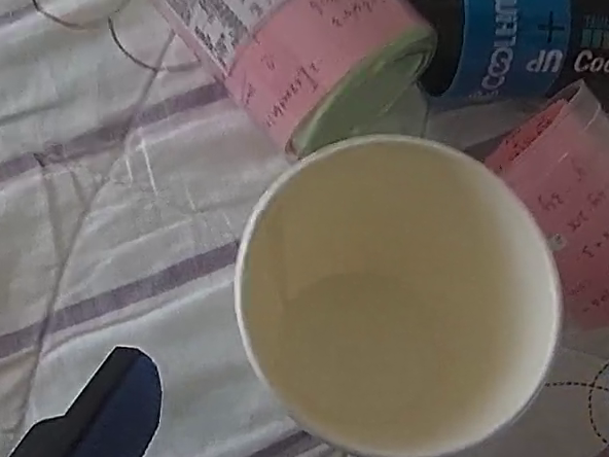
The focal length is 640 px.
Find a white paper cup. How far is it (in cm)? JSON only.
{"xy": [396, 284], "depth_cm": 15.9}
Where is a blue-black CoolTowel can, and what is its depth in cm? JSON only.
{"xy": [528, 14], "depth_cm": 21.1}
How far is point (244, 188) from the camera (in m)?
0.22
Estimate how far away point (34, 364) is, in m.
0.18
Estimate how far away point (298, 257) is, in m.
0.15
